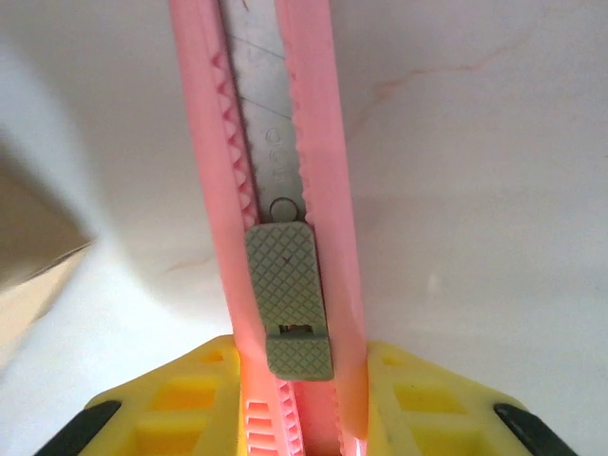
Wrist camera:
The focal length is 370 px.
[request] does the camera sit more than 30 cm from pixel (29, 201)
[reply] no
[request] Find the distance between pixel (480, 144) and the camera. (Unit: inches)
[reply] 3.5 in
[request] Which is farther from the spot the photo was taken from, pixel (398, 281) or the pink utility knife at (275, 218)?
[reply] pixel (398, 281)
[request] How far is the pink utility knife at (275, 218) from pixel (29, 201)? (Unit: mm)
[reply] 90 mm
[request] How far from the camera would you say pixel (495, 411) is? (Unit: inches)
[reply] 2.4 in
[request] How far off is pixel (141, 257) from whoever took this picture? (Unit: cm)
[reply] 11.8 cm
